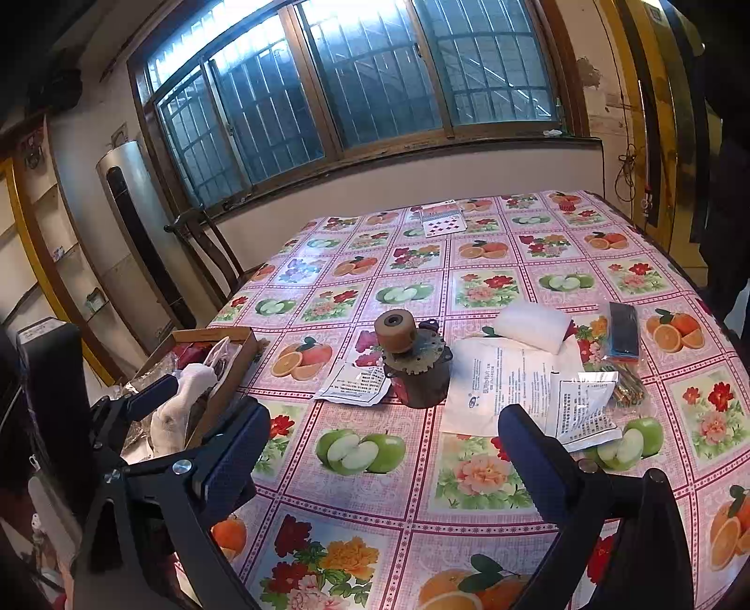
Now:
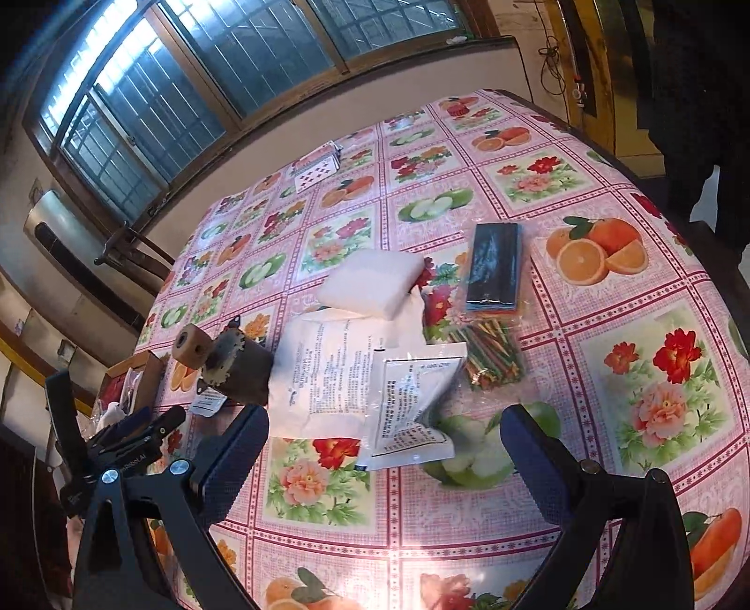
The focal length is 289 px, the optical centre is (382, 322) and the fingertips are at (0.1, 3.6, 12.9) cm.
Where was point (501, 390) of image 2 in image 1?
[630, 408]
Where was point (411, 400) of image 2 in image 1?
[583, 407]
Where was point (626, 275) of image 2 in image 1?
[692, 349]
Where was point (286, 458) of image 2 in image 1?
[462, 453]
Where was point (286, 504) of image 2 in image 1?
[462, 494]
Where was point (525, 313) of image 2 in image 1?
[638, 364]
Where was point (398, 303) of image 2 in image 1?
[560, 344]
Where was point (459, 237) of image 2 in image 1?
[590, 309]
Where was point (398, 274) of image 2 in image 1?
[560, 325]
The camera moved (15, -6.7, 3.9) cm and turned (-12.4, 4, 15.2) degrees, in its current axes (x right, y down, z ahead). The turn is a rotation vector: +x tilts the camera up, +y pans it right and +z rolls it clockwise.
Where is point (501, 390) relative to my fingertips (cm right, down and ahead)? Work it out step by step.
In image 1: (630, 408)
Lens distortion: large, but it has little effect on this depth
Without the rotation = (630, 408) rotated by (12.4, -4, -15.2) degrees = (598, 281)
Disparity in y = 281 - 390 = -109 px
Pixels from centre = 281 - 322 = -41 px
Depth = (focal length * move down - pixels from centre * move ahead) / disparity = (289 * (-6.7) - (-41) * 3.9) / (-109) = (-1936.3 - (-159.9)) / (-109) = -1776.4 / (-109) = 16.3 cm
Right of the camera: about 7.3 cm
Down from the camera: about 4.2 cm
Offset = (right, down, depth) - fingertips = (7.3, 4.2, 16.3) - (0.1, 3.6, 12.9) = (7.2, 0.6, 3.4) cm
Between the fingers? no
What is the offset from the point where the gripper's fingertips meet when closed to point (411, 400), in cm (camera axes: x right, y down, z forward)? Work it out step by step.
In image 1: (583, 407)
Lens distortion: too large to triangulate
Estimated depth: about 17.6 cm
Right of the camera: about 1.9 cm
Down from the camera: about 4.9 cm
Offset = (right, down, depth) - fingertips = (1.9, 4.9, 17.6) - (0.1, 3.6, 12.9) = (1.8, 1.3, 4.7) cm
Between the fingers? no
